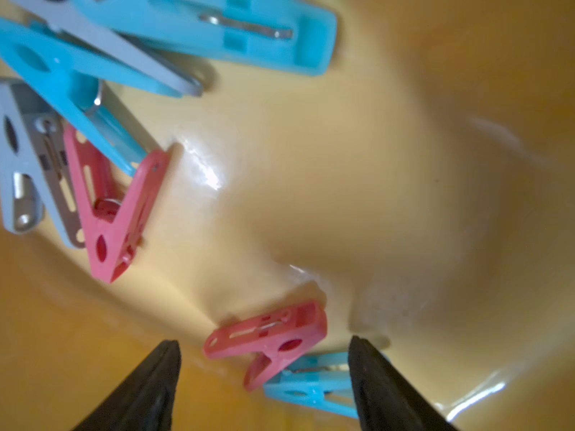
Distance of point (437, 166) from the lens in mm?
80 mm

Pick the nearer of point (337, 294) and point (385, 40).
point (385, 40)

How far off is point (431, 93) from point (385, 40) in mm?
19 mm

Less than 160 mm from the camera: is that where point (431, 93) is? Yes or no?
yes

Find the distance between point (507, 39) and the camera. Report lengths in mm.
66 mm

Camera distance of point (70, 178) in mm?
80 mm

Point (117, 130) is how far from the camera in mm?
74 mm

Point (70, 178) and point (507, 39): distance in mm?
138 mm

